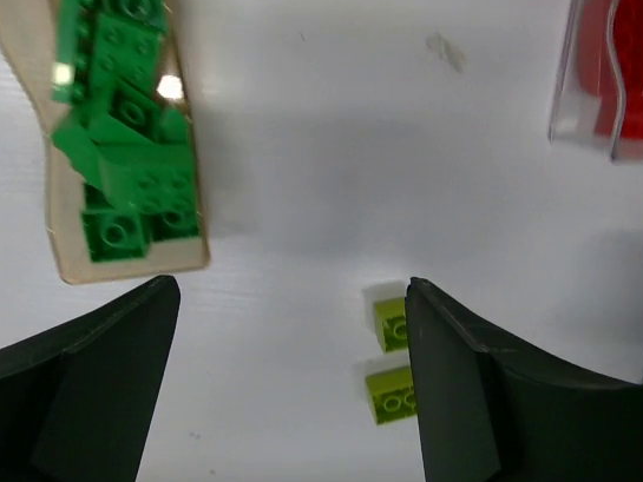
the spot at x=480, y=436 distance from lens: 3.1 in
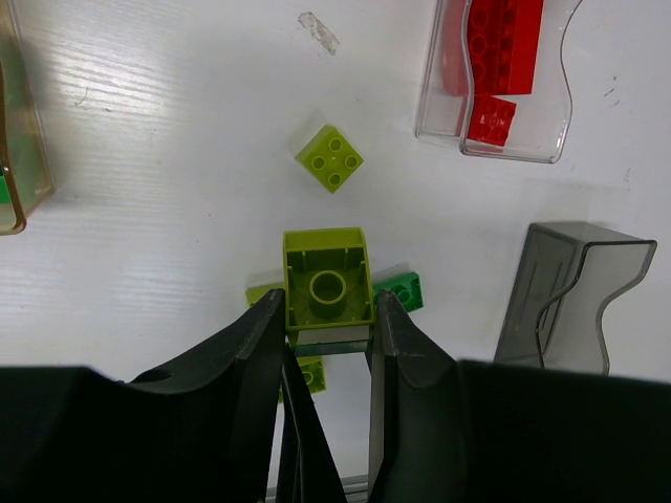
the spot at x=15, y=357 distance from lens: 10.6 in
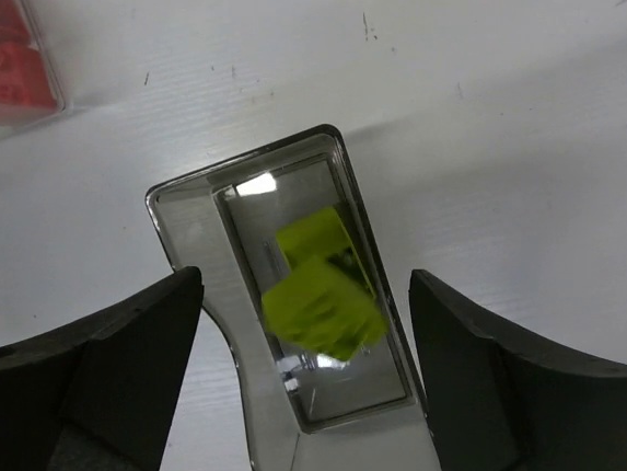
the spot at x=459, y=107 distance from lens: 8.3 in
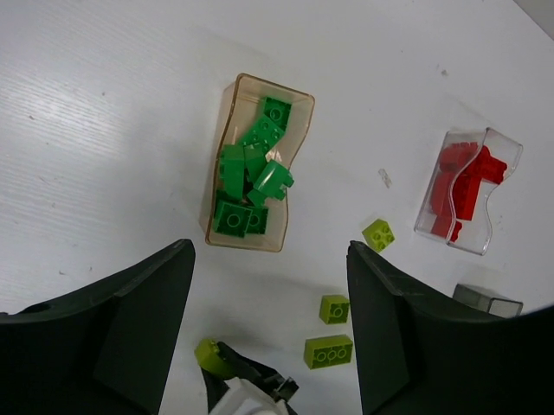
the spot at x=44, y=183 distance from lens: 12.4 in
